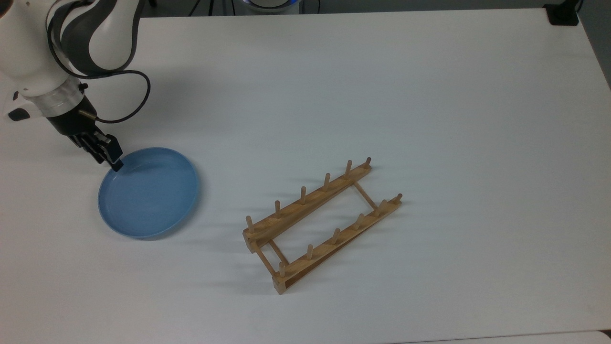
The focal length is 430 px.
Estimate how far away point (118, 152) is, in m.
0.821
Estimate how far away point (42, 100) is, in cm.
67.8
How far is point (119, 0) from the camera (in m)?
0.612
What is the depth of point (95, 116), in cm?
76.9
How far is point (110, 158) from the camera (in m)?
0.809
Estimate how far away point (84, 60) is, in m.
0.615
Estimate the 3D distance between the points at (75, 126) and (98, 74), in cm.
14.8
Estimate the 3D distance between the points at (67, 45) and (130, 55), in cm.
8.5
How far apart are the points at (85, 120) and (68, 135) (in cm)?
4.3
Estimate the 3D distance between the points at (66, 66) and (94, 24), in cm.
13.5
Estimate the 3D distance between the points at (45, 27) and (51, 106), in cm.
12.3
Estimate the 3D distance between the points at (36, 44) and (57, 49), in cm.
4.9
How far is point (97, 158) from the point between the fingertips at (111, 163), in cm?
2.8
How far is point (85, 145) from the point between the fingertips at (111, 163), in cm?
6.7
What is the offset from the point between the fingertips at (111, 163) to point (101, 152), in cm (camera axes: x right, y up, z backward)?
1.2, 2.0, 6.7
